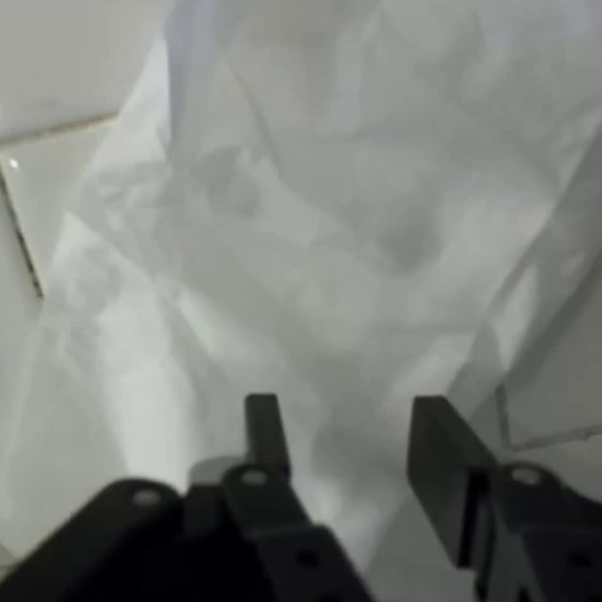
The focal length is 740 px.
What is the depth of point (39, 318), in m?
0.188
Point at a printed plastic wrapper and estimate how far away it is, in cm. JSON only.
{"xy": [372, 167], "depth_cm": 16.9}
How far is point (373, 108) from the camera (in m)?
0.166
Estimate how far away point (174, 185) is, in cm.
16.9
